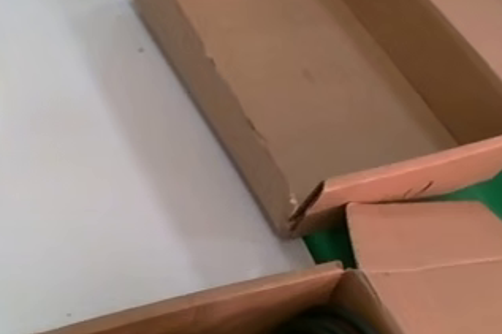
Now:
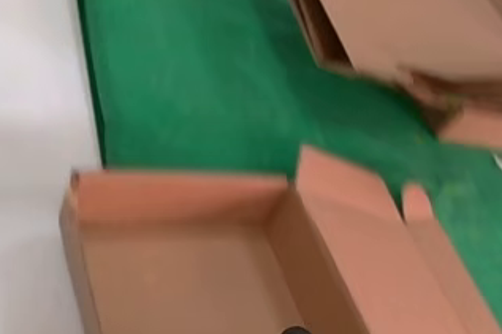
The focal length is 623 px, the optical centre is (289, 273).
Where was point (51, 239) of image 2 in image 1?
[119, 3]
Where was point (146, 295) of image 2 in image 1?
[225, 36]
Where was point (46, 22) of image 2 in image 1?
out of view
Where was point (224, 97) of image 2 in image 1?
out of view
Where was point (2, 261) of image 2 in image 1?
[79, 24]
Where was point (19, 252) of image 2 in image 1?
[93, 15]
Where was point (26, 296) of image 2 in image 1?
[111, 50]
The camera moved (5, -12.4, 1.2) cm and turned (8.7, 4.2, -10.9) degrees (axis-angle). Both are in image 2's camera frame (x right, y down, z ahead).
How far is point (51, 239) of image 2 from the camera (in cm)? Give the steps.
In image 1: (119, 3)
Lens distortion: small
Without the rotation = (119, 3) rotated by (-8.7, -4.2, 10.9) degrees = (124, 75)
Disparity in y = 75 - 239 = -164 px
Pixels from centre = 75 - 273 = -198 px
Depth = (focal length * move down - pixels from centre * move ahead) / disparity = (623 * (-12.4) - (-198) * 1.2) / (-164) = (-7725.2 - (-237.6)) / (-164) = -7487.6 / (-164) = 45.7 cm
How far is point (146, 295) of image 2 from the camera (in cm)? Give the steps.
In image 1: (225, 36)
Lens distortion: small
Without the rotation = (225, 36) rotated by (-8.7, -4.2, 10.9) degrees = (218, 126)
Disparity in y = 126 - 295 = -169 px
Pixels from centre = 126 - 273 = -147 px
Depth = (focal length * move down - pixels from centre * move ahead) / disparity = (623 * (-12.4) - (-147) * 1.2) / (-169) = (-7725.2 - (-176.4)) / (-169) = -7548.8 / (-169) = 44.7 cm
